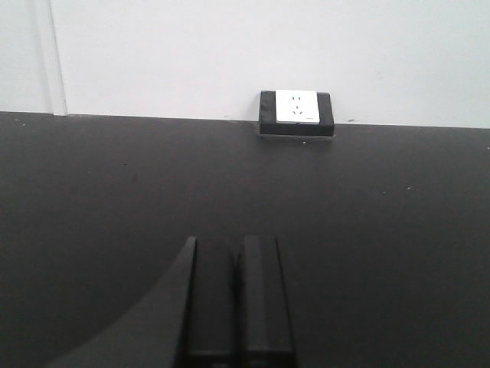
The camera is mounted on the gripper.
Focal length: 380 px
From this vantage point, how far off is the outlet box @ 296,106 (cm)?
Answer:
approximately 76.3 centimeters
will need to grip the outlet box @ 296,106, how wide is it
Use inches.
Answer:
approximately 3.4 inches
